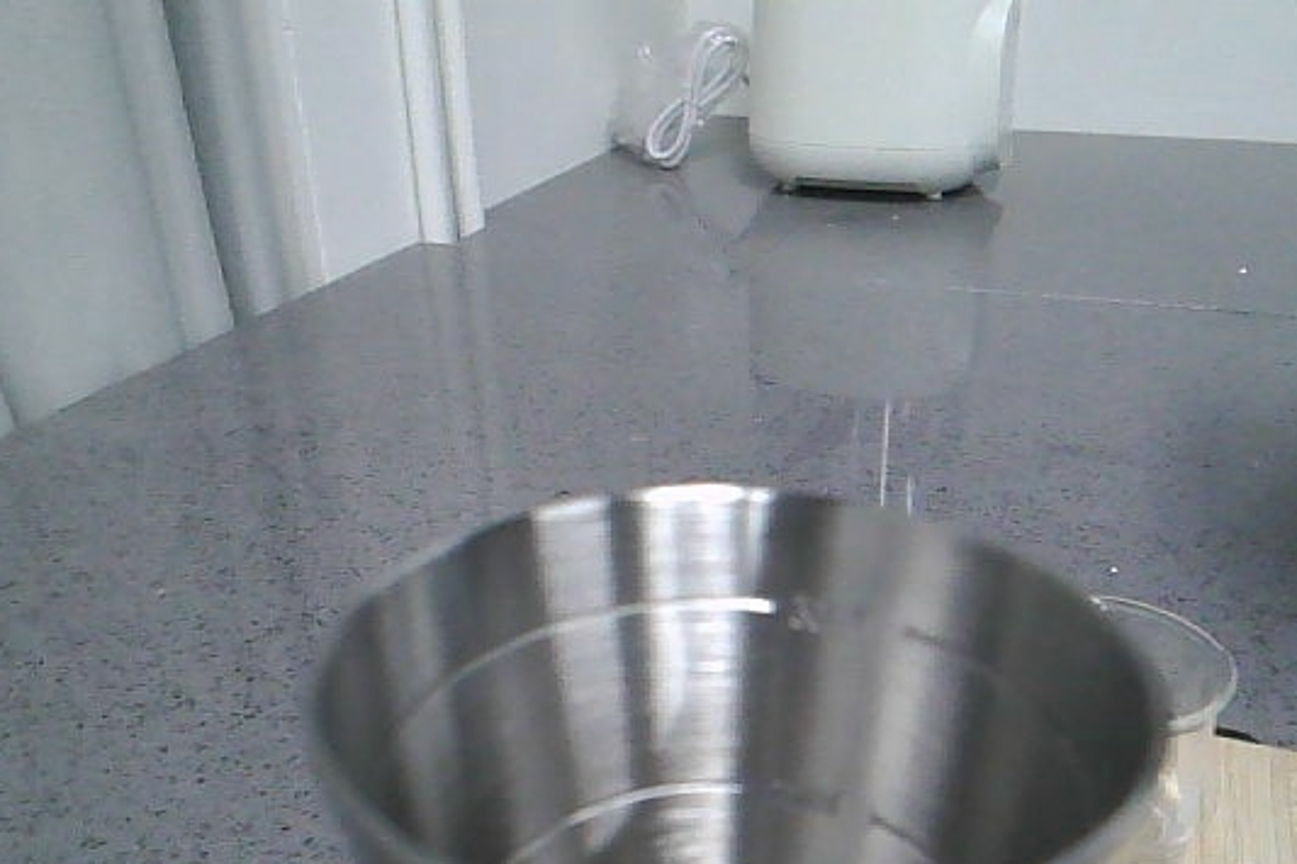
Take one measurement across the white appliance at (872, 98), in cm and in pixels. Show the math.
Physical size ≈ 20.9 cm
Edges: (750, 98), (1008, 98)
Size in the image = 1008 - 750 = 258 px
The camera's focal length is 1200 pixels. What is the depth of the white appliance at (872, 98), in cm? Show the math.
Depth = focal length * physical size / size in the image = 1200 * 20.9 / 258 = 97.2 cm
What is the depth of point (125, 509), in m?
0.487
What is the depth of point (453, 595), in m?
0.110
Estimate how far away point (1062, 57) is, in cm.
122.8
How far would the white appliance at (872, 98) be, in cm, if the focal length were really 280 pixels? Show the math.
Depth = focal length * physical size / size in the image = 280 * 20.9 / 258 = 22.7 cm
